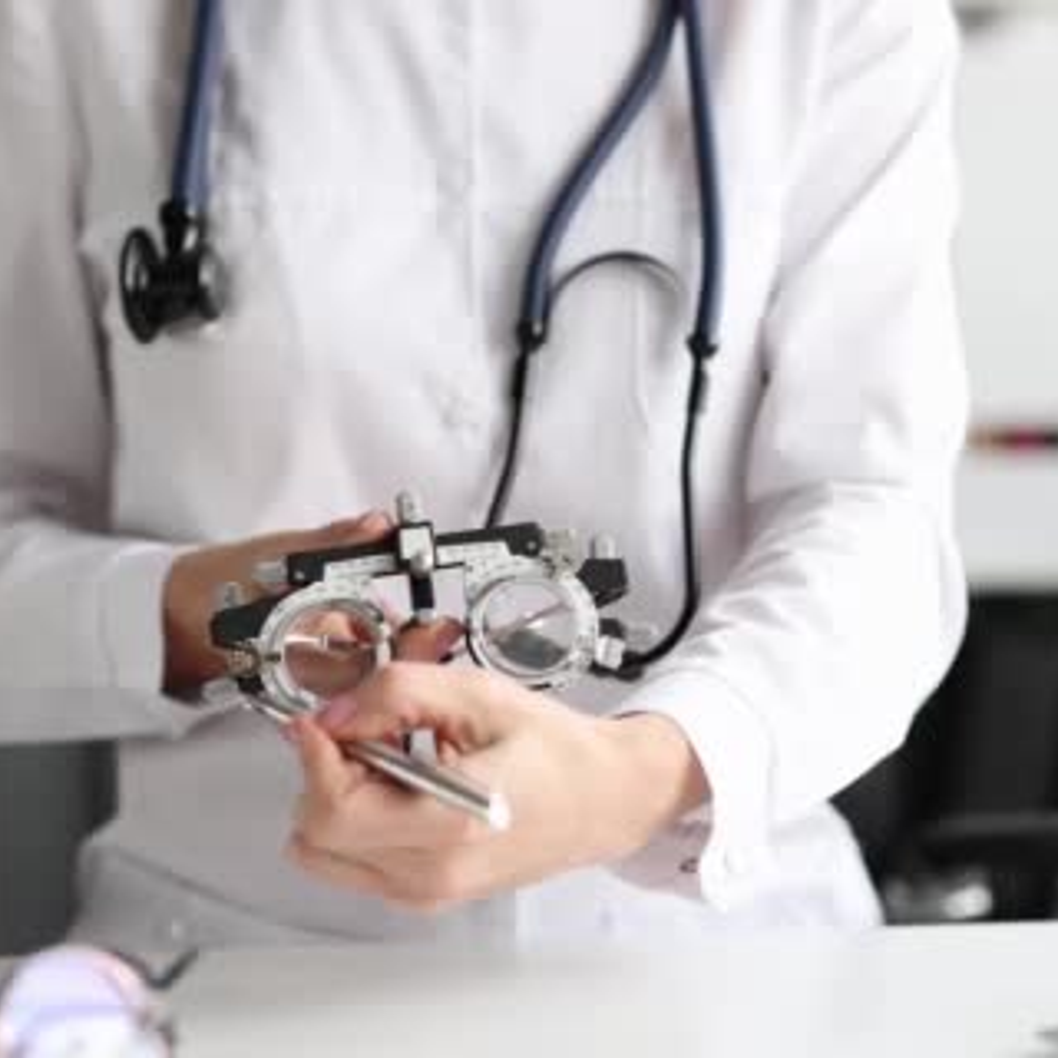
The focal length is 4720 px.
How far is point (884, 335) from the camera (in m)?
1.815
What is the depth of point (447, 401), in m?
1.808
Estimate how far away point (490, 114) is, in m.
1.831
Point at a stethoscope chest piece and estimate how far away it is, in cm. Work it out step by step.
Pixel: (170, 279)
Edge pixels: (153, 338), (183, 216)
Size in the image = √((183 − 153)² + (338 − 216)²) = 126 px
Physical size ≈ 4.8 cm
Distance from the camera = focal length × physical size / size in the image = 4720 × 4.8 / 126 = 179.8 cm
